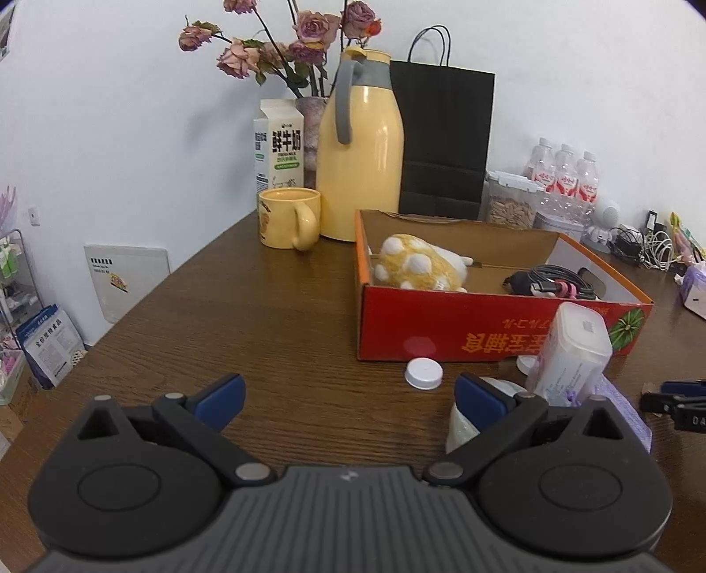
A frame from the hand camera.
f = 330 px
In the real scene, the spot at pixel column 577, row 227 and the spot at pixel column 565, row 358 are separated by 54.7 centimeters, point to point.
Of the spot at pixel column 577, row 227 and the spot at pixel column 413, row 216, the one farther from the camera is the spot at pixel column 577, row 227.
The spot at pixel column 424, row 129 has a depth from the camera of 55.1 centimeters.
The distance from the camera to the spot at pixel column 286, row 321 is 32.2 centimeters.
